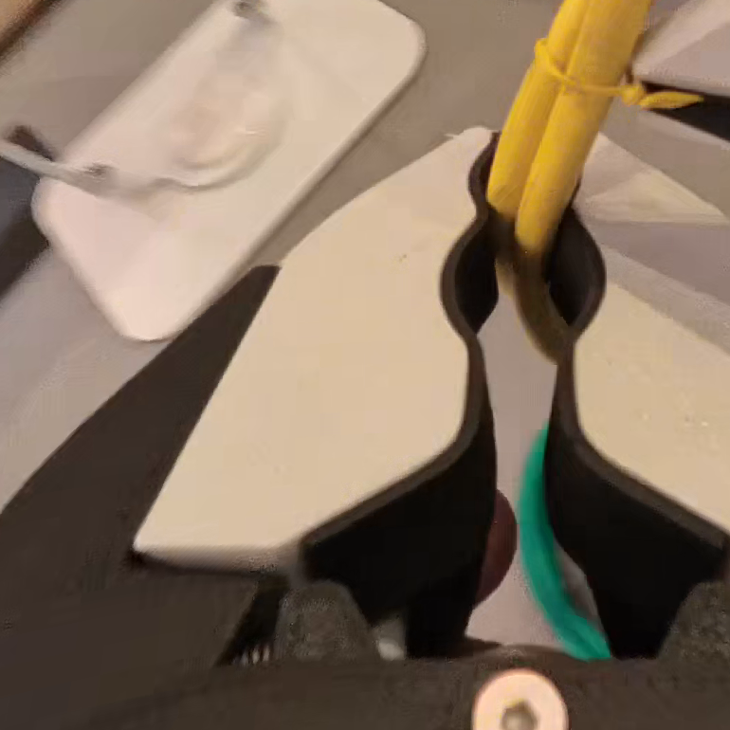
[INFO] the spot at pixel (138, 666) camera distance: 7 cm
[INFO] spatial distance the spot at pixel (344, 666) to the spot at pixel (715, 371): 4 cm
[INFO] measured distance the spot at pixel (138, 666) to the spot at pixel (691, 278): 6 cm
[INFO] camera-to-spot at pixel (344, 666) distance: 6 cm
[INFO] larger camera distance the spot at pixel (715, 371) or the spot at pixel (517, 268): the spot at pixel (517, 268)
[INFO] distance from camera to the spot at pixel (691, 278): 9 cm
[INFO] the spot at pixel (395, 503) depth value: 7 cm
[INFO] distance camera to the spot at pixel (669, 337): 8 cm
